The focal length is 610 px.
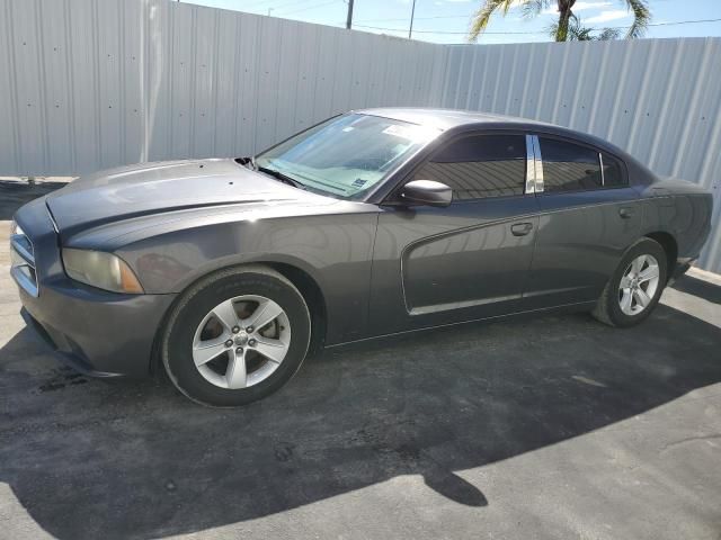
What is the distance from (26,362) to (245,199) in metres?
1.55

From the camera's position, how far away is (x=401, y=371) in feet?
12.4

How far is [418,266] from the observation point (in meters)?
3.48

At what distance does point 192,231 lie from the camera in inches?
111

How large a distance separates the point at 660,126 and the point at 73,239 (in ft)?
22.3

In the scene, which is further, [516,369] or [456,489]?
[516,369]

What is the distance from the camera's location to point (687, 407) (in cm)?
376

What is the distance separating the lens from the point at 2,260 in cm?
510

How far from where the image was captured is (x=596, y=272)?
4.44 meters

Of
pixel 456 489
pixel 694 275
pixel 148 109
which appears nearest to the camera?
pixel 456 489

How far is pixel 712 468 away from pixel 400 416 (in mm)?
1620

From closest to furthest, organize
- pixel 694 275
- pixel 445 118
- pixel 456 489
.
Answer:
pixel 456 489 < pixel 445 118 < pixel 694 275

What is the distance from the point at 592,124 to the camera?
7969 mm

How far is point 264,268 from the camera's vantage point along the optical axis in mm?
3062

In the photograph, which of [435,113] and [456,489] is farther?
[435,113]

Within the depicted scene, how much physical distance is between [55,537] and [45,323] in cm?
108

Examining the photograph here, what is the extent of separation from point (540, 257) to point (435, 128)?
43.5 inches

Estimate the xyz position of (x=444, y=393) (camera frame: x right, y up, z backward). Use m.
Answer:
(0.50, -0.73, -3.60)

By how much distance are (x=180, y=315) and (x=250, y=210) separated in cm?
62

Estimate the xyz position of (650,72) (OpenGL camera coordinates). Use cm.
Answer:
(345, 235, -723)

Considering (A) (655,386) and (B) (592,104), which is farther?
(B) (592,104)

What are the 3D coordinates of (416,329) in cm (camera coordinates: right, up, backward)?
(33, -36, -365)

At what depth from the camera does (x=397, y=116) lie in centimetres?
411
